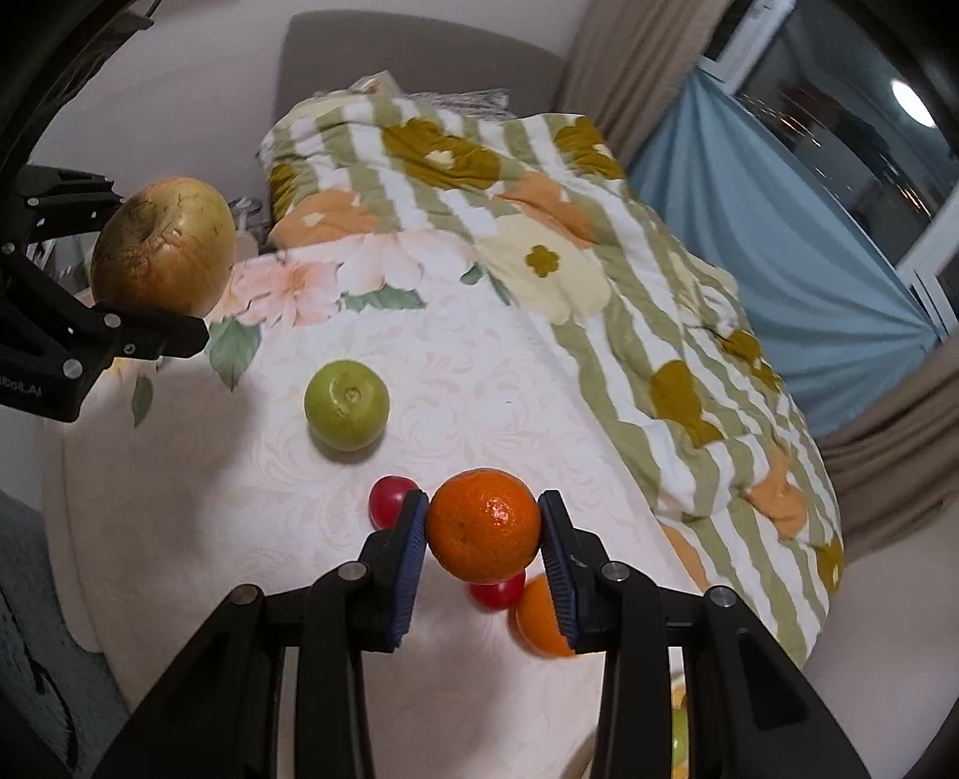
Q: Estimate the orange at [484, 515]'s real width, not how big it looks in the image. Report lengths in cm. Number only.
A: 3
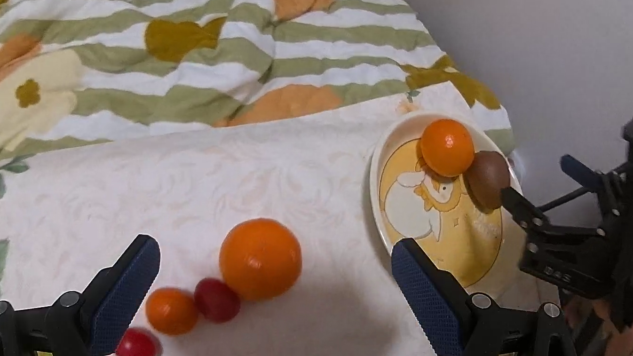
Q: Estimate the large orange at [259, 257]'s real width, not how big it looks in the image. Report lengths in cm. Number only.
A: 6
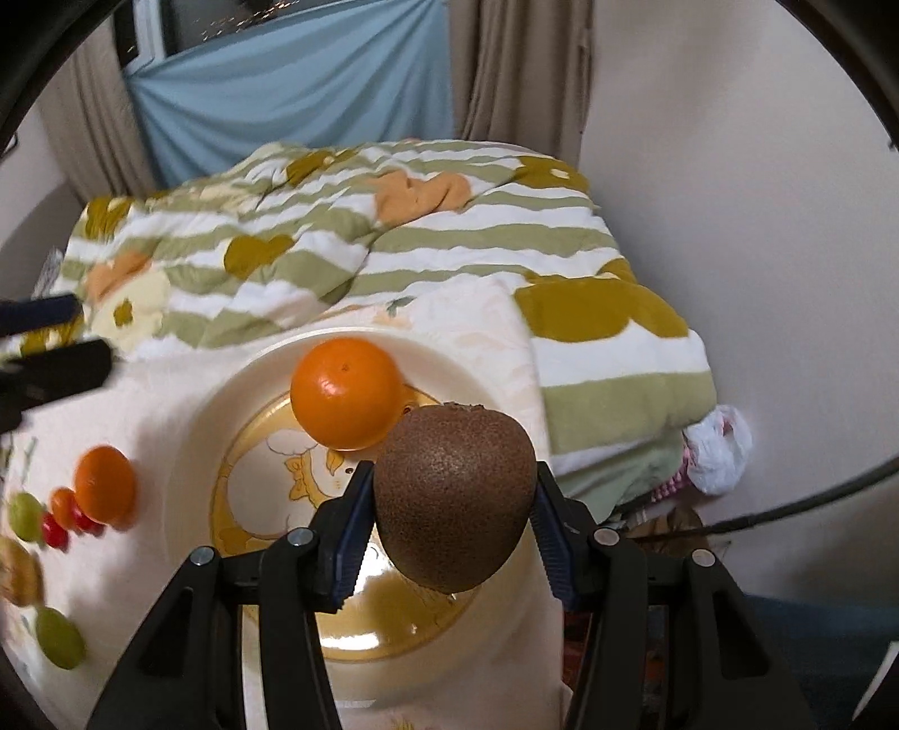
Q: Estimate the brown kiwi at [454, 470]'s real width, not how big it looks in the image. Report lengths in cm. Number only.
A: 5
